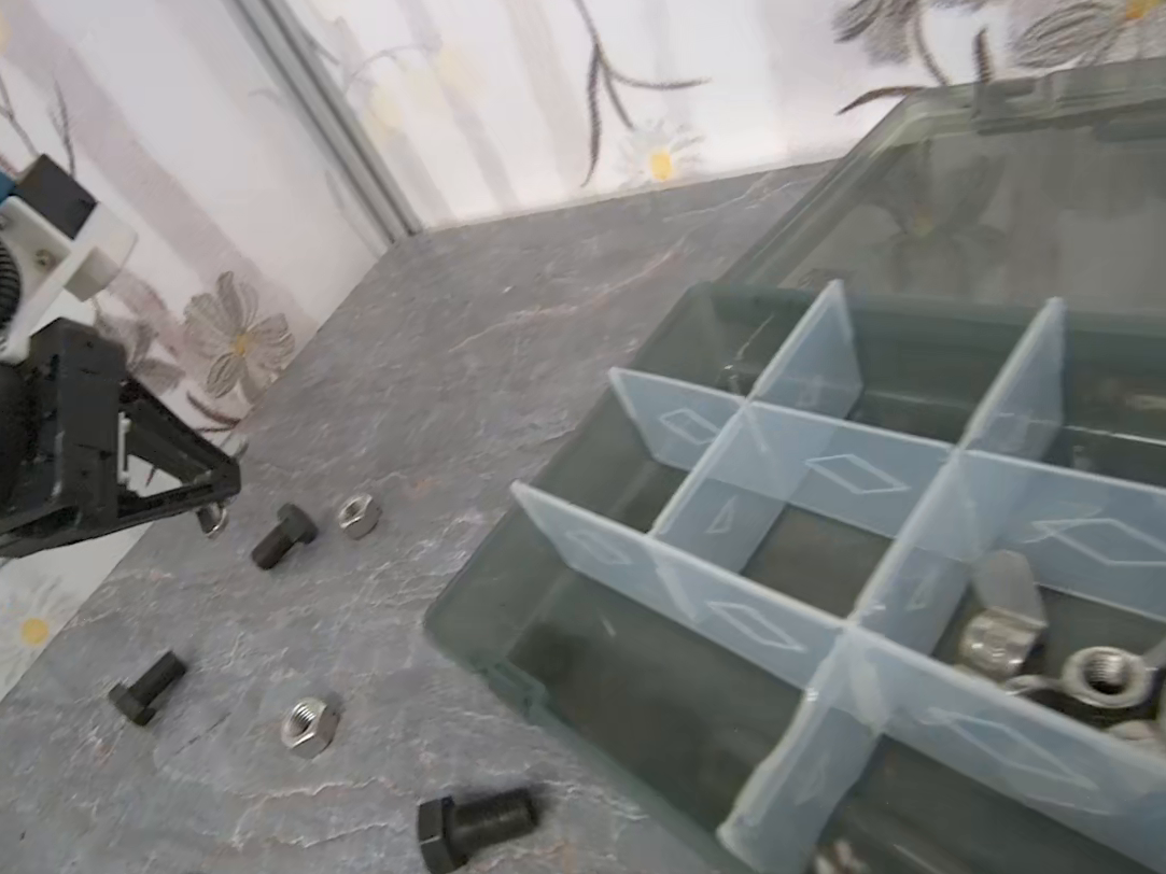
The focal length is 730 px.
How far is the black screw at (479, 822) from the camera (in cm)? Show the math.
Real span ~ 4.2 cm
Endpoints: (420, 842), (534, 804)
Span in the image = sqrt((534 - 420)**2 + (842 - 804)**2) = 120 px
Depth = focal length * real span / span in the image = 730 * 4.2 / 120 = 25.6 cm
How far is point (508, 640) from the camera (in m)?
0.317
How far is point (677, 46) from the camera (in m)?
0.496
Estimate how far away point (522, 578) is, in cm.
31.5
